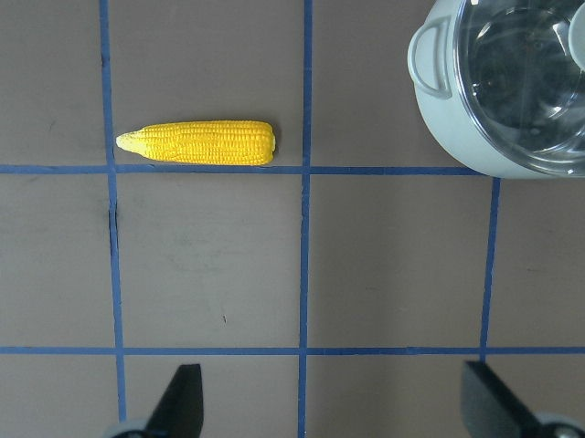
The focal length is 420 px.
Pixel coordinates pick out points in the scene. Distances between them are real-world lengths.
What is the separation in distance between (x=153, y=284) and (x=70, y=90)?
257 mm

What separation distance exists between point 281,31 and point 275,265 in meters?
0.286

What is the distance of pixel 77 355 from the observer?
553 mm

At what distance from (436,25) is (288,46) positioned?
182 mm

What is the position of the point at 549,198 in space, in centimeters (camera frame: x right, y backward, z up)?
(32.1, -53.5, 2.5)

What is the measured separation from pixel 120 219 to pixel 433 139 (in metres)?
0.403

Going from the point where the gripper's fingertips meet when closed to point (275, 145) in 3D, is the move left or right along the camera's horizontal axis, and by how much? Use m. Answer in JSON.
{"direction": "left", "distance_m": 0.038}

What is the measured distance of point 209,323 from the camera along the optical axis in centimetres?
55.0

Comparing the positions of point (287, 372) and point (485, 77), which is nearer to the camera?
point (485, 77)

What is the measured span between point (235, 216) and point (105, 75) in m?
0.230

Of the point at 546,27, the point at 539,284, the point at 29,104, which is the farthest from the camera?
the point at 539,284

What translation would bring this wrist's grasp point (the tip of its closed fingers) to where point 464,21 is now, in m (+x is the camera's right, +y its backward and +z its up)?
(0.137, -0.213, 0.233)

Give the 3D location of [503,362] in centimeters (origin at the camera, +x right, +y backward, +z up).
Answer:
(27.6, -56.4, -19.3)

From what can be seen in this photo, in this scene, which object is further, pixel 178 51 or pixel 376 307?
pixel 376 307

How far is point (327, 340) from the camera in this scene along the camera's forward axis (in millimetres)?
556

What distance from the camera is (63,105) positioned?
0.510m

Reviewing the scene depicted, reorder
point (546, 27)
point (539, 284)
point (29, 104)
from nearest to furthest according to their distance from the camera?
point (546, 27)
point (29, 104)
point (539, 284)

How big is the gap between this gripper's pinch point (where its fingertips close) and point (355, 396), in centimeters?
45.1

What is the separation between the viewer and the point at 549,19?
45.6cm

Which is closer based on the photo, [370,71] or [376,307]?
[370,71]

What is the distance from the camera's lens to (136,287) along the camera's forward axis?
21.35 inches

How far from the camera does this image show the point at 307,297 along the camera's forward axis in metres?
0.548

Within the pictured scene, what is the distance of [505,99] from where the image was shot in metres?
0.473

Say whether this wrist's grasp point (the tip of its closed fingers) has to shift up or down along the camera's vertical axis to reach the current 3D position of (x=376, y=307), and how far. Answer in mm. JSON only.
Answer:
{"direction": "down", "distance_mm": 59}

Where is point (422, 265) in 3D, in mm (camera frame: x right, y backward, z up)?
(162, -544, -61)

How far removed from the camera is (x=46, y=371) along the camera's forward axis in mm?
556

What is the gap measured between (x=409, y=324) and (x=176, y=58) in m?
0.444
